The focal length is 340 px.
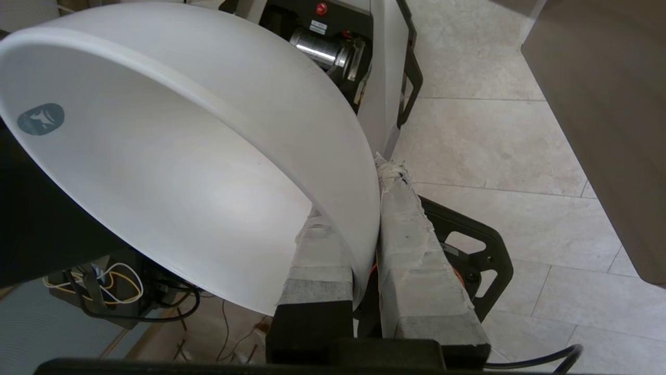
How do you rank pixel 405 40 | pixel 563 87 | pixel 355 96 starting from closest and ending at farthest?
pixel 563 87, pixel 405 40, pixel 355 96

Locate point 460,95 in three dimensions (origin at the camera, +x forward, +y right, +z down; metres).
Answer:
(1.063, 0.402, -0.296)

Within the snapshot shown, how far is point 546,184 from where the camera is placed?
3.736 ft

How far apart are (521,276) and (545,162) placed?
538mm

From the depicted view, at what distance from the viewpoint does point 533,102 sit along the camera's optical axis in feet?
3.32

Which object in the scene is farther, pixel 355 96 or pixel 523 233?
pixel 523 233

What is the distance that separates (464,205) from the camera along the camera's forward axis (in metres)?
1.28

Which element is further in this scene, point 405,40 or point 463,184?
point 463,184

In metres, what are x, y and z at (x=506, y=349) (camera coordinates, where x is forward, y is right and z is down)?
(1.641, 0.851, 0.799)

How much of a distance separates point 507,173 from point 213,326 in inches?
91.17

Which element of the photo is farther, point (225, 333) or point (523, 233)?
point (225, 333)

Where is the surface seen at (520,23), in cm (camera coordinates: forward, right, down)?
(90.6, 50.8, -45.1)

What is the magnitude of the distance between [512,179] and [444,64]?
0.47 metres

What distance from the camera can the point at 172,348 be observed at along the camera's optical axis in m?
2.75

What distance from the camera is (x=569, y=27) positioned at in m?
0.64

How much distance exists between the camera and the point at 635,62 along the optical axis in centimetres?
39.9

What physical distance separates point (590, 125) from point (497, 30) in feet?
2.02

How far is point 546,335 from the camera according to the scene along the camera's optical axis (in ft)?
4.96

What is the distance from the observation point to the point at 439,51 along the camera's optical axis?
1.01 metres

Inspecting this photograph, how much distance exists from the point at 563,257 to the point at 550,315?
0.34m

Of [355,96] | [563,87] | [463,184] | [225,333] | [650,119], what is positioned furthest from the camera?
[225,333]

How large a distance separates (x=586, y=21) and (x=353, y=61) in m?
0.52

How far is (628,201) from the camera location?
33.1 centimetres
